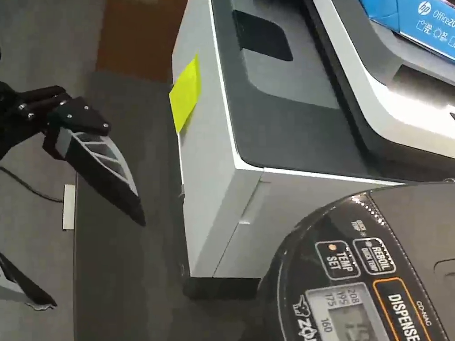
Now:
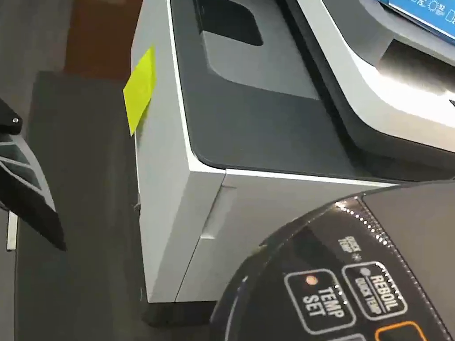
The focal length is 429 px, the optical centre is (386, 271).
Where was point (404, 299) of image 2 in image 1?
[394, 263]
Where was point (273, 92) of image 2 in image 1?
[302, 103]
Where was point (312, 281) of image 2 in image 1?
[333, 247]
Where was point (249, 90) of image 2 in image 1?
[281, 101]
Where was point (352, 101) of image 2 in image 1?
[367, 115]
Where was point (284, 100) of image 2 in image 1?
[311, 109]
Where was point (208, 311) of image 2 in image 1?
[239, 287]
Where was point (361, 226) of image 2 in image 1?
[367, 212]
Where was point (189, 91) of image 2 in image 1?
[233, 102]
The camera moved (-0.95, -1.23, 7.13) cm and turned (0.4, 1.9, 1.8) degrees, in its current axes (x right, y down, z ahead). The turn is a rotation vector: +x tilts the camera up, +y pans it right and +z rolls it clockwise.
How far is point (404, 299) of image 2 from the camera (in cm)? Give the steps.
In image 1: (394, 263)
Lens distortion: small
With the camera's turn undone = (394, 263) rotated by (-0.4, -1.9, -1.8) degrees = (380, 266)
Shift in y = 266 − 299 = -33 px
Pixels from centre = 266 − 271 = -5 px
Depth = (focal length × move down − pixels from centre × move ahead) / shift = (429 × (-1.23) − (-5) × 7.13) / (-33) = (-527.67 − (-35.65)) / (-33) = -492.02 / (-33) = 14.9 cm
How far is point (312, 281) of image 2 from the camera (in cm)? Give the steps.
In image 1: (333, 247)
Lens distortion: small
With the camera's turn undone = (333, 247) rotated by (-0.4, -1.9, -1.8) degrees = (318, 252)
Shift in y = 252 − 281 = -29 px
Pixels from centre = 252 − 271 = -19 px
Depth = (focal length × move down − pixels from centre × move ahead) / shift = (429 × (-1.23) − (-19) × 7.13) / (-29) = (-527.67 − (-135.47)) / (-29) = -392.2 / (-29) = 13.5 cm
